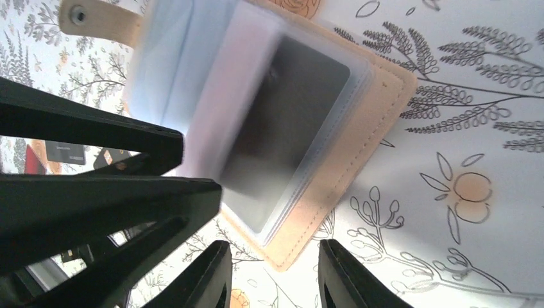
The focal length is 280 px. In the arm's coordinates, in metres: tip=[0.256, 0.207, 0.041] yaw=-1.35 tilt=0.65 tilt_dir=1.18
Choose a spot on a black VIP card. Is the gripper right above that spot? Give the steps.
Black VIP card: pixel (65, 152)
Where the gripper would land: (318, 226)
Gap right in the image ≈ -0.263 m
Gap up in the image ≈ 0.025 m
Image right, in the arm's axes = (cos(yaw), sin(yaw)) = (cos(-1.35), sin(-1.35)) = (0.219, -0.976)
Image up, in the arm's axes = (-sin(yaw), cos(yaw)) = (0.976, 0.219)
Move = gap right · image right + gap up · image up = -0.263 · (0.219, -0.976) + 0.025 · (0.976, 0.219) = (-0.033, 0.262) m
New position = tip + move = (0.256, 0.207) + (-0.033, 0.262) = (0.223, 0.469) m
Distance to move = √((-0.033)² + 0.262²) = 0.264 m
Lined up (within 0.02 m)? 0.264 ≥ 0.02, so no
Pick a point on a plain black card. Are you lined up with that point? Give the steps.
Plain black card: pixel (306, 77)
Where the gripper would land: (318, 226)
Gap right in the image ≈ -0.004 m
Gap up in the image ≈ 0.065 m
Image right, in the arm's axes = (cos(yaw), sin(yaw)) = (cos(-1.35), sin(-1.35)) = (0.219, -0.976)
Image up, in the arm's axes = (-sin(yaw), cos(yaw)) = (0.976, 0.219)
Move = gap right · image right + gap up · image up = -0.004 · (0.219, -0.976) + 0.065 · (0.976, 0.219) = (0.063, 0.018) m
New position = tip + move = (0.256, 0.207) + (0.063, 0.018) = (0.319, 0.225) m
Distance to move = √(0.063² + 0.018²) = 0.066 m
Lined up (within 0.02 m)? 0.066 ≥ 0.02, so no
